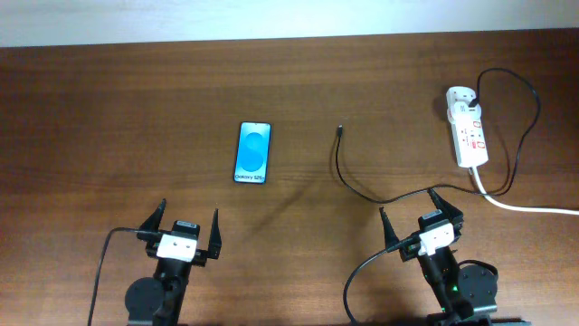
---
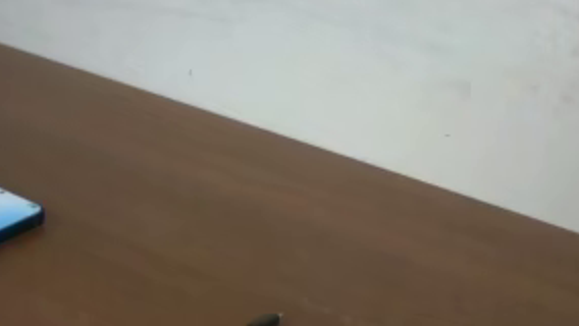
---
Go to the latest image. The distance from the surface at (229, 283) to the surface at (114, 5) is 387 mm.
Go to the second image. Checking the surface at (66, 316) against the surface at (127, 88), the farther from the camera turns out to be the surface at (127, 88).
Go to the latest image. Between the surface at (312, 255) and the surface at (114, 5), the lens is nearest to the surface at (312, 255).
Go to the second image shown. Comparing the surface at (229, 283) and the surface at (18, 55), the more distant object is the surface at (18, 55).
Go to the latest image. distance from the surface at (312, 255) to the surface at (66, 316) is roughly 176 mm
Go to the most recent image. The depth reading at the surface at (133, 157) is 570 mm.
